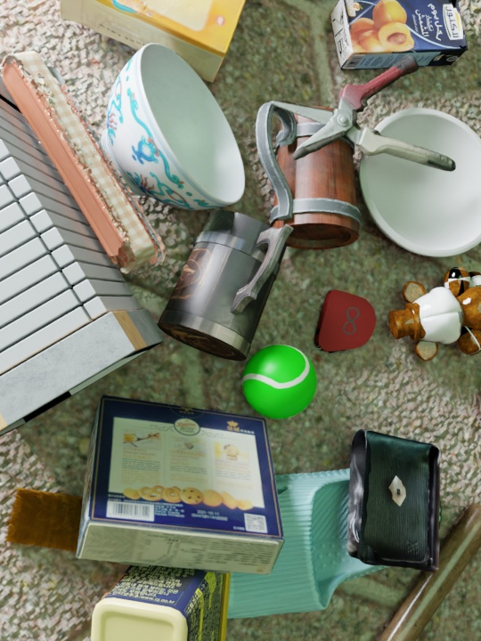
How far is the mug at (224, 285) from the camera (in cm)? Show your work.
Endpoints: (247, 215), (198, 349)
True size ≈ 12.1 cm
Apparent size = √((247 − 198)² + (349 − 215)²) = 143 px
Focal length ≈ 820 px
Distance from the camera = focal length × true size / apparent size = 820 × 12.1 / 143 = 69.4 cm
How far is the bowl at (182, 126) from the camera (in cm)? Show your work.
Endpoints: (172, 50), (172, 205)
True size ≈ 13.1 cm
Apparent size = 205 − 50 = 155 px
Distance from the camera = focal length × true size / apparent size = 820 × 13.1 / 155 = 69.3 cm
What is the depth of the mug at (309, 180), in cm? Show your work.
Endpoints: (298, 105), (320, 249)
True size ≈ 13.1 cm
Apparent size = √((320 − 298)² + (249 − 105)²) = 146 px
Distance from the camera = focal length × true size / apparent size = 820 × 13.1 / 146 = 73.6 cm
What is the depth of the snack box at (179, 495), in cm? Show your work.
Endpoints: (80, 520), (282, 521)
True size ≈ 15.9 cm
Apparent size = √((282 − 80)² + (521 − 520)²) = 202 px
Distance from the camera = focal length × true size / apparent size = 820 × 15.9 / 202 = 64.5 cm
